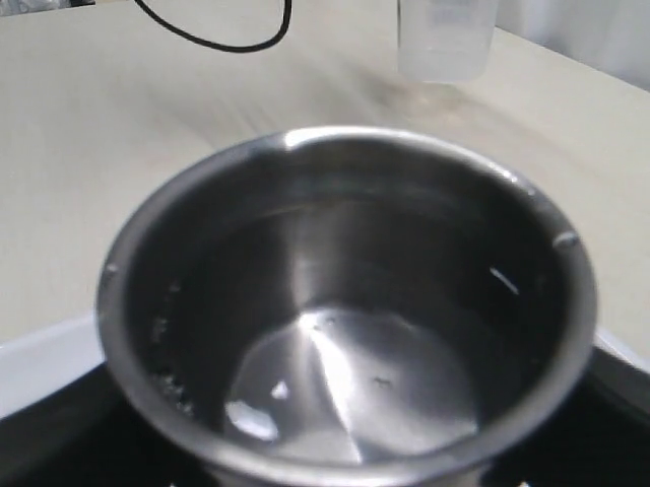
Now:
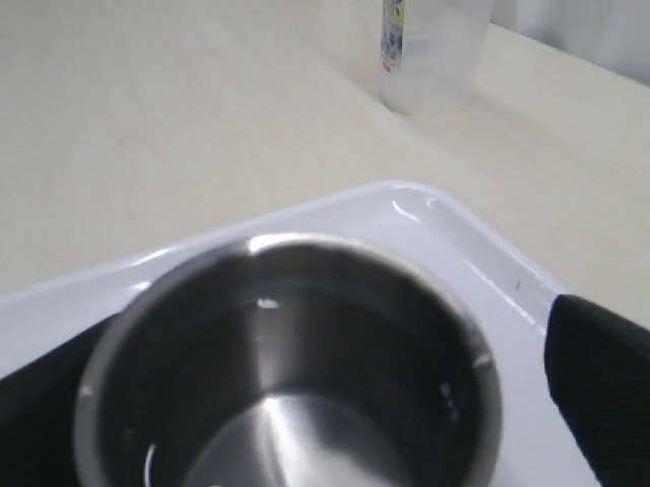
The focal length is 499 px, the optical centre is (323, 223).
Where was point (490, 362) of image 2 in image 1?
moved
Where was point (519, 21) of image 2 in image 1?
[525, 26]
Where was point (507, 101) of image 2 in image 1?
[513, 113]
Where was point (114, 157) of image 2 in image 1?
[140, 179]
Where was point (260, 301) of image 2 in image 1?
moved
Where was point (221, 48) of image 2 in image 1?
[234, 60]
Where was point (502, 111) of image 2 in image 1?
[508, 123]
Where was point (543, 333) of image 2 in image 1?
hidden
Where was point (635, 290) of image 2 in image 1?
[634, 308]
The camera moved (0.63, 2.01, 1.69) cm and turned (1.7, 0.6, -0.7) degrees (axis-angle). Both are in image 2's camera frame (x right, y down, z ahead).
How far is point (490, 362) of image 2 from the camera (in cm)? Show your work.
In image 1: it moved, so can't triangulate
Estimated depth ~ 9.1 cm
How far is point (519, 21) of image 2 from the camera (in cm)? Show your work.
In image 1: (525, 26)
Lens distortion: small
Corrected for the turn = (525, 26) rotated by (-1.7, -0.6, 0.7) degrees = (519, 46)
Parallax in y = 46 - 21 = 25 px
Pixels from centre = 46 - 223 = -177 px
Depth = (focal length * move down - pixels from centre * move ahead) / parallax = (499 * 2.01 - (-177) * 1.69) / 25 = (1002.99 - (-299.13)) / 25 = 1302.12 / 25 = 52.1 cm
